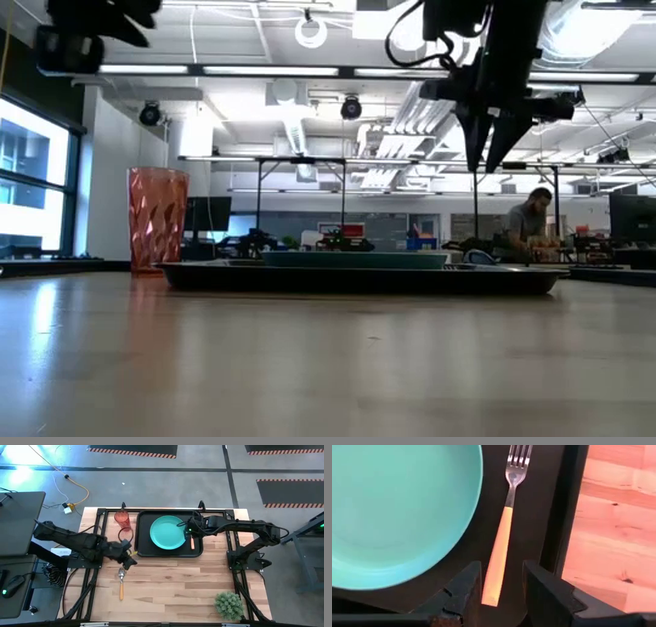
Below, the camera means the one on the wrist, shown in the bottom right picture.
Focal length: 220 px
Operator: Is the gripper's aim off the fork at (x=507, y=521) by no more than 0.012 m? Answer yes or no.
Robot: No.
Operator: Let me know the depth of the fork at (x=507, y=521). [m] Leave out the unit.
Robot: 0.241
